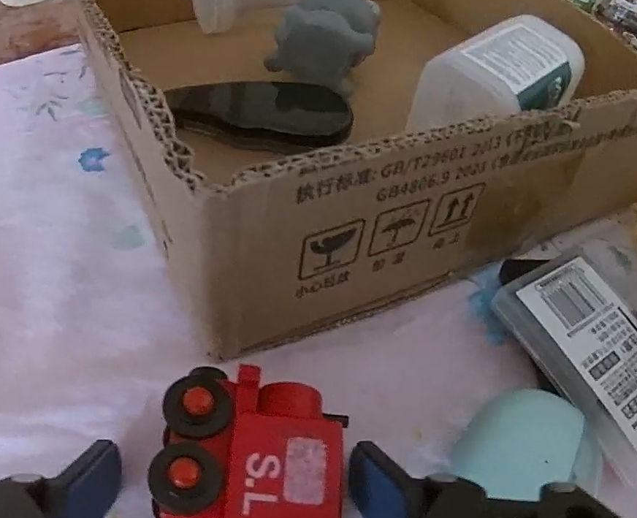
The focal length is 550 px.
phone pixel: Not visible.
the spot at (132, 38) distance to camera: 0.301 meters.
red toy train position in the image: (254, 475)
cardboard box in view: Yes.
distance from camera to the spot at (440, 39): 0.343 meters.
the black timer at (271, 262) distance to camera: No black timer in this image.
